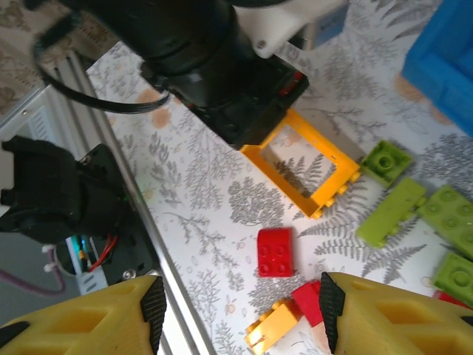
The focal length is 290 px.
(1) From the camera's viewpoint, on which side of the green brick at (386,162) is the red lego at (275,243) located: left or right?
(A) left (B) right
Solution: A
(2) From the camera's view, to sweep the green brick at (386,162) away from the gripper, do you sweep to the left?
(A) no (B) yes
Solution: A
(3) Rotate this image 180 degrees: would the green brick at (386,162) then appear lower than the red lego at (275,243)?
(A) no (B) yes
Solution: B
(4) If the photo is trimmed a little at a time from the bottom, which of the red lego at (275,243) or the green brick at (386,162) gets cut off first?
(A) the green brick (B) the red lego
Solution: B
